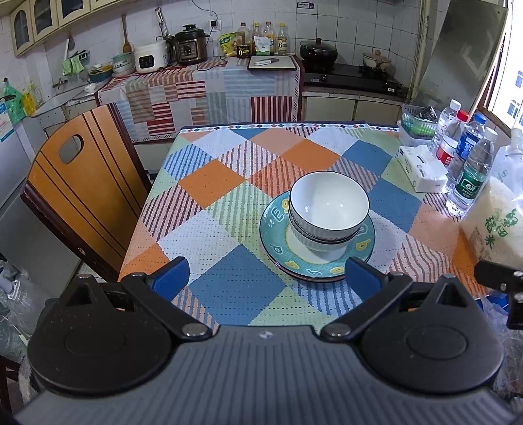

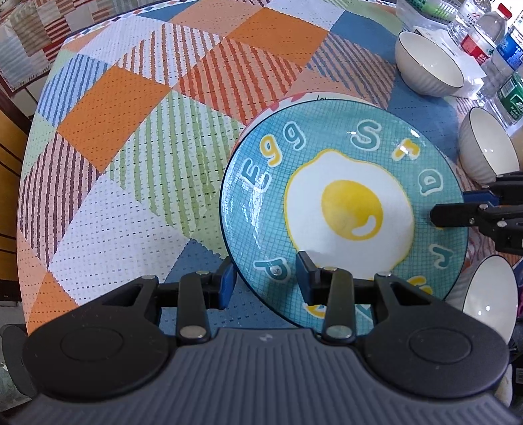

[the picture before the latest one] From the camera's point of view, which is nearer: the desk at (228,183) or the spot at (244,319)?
spot at (244,319)
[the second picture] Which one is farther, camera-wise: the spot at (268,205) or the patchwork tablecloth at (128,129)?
patchwork tablecloth at (128,129)
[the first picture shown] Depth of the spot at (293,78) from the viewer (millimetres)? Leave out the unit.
1288
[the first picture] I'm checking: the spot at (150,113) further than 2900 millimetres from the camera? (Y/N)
N
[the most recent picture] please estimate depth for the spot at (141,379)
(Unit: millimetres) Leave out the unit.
42
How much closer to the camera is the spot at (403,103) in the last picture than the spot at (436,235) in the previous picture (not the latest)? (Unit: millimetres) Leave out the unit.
155
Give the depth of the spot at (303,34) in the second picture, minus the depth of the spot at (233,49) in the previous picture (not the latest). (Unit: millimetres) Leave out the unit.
-1165
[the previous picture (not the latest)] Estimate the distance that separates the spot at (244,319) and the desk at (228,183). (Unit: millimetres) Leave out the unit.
322
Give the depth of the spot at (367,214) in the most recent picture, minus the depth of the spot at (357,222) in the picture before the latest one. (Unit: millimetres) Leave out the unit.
-128
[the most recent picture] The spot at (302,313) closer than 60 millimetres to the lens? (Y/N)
N
